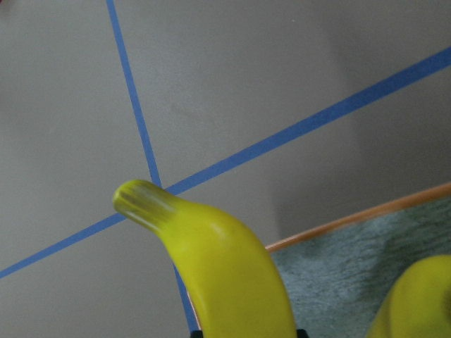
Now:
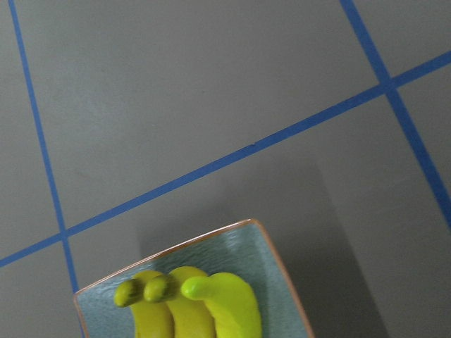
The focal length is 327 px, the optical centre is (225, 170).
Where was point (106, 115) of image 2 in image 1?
[214, 21]
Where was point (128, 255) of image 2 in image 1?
[256, 226]
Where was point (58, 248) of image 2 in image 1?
hidden
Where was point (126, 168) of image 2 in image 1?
[249, 95]
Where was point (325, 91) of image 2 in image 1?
out of view
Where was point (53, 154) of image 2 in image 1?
[142, 89]
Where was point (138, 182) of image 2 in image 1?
[269, 113]
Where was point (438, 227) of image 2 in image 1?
out of view
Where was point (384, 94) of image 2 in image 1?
out of view
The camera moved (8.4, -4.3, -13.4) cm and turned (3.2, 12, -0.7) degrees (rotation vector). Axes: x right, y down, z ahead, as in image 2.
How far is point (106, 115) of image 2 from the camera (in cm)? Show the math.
Same point in image 1: (214, 21)
Lens distortion: small
With the camera's turn undone = (214, 21) rotated by (-3.2, -12, 0.7) degrees = (147, 38)
Parallax in y = 38 − 115 = -77 px
Pixels from centre = 38 − 170 = -132 px
Depth = (focal length × move down − pixels from centre × move ahead) ÷ parallax = (327 × (-4.3) − (-132) × (-13.4)) ÷ (-77) = (-1406.1 − 1768.8) ÷ (-77) = -3174.9 ÷ (-77) = 41.2 cm
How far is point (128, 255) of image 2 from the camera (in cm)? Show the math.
Same point in image 1: (256, 226)
Lens distortion: small
With the camera's turn undone = (256, 226) rotated by (-3.2, -12, 0.7) degrees = (186, 245)
Parallax in x = 186 − 128 = 58 px
Pixels from centre = 186 − 225 = -39 px
Depth = (focal length × move right − pixels from centre × move ahead) ÷ parallax = (327 × 8.4 − (-39) × (-13.4)) ÷ 58 = (2746.8 − 522.6) ÷ 58 = 2224.2 ÷ 58 = 38.3 cm
